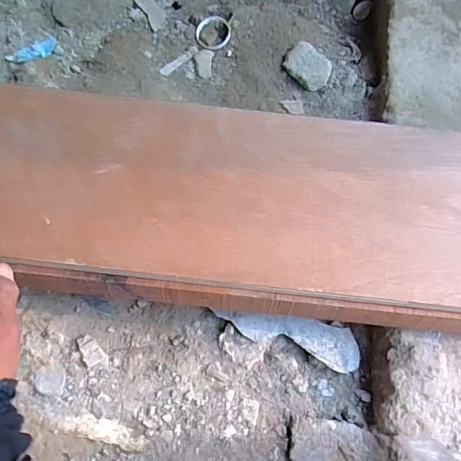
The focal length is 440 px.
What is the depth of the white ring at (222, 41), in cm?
66.7
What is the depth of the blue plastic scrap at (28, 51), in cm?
64.2
